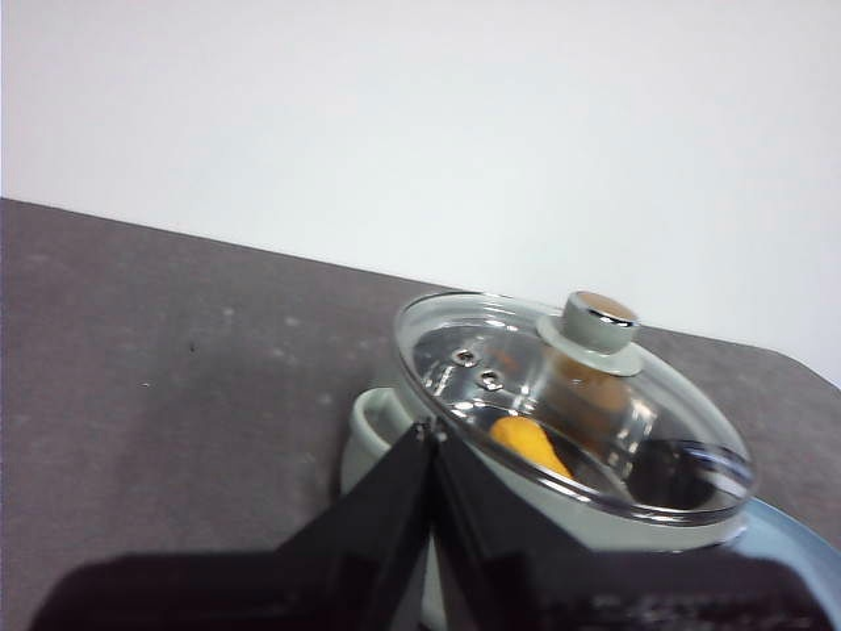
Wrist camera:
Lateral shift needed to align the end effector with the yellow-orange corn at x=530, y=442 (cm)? 6.6 centimetres right
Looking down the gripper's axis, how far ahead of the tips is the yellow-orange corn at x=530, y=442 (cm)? about 22.6 centimetres
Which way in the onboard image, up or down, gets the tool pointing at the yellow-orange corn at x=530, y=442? down
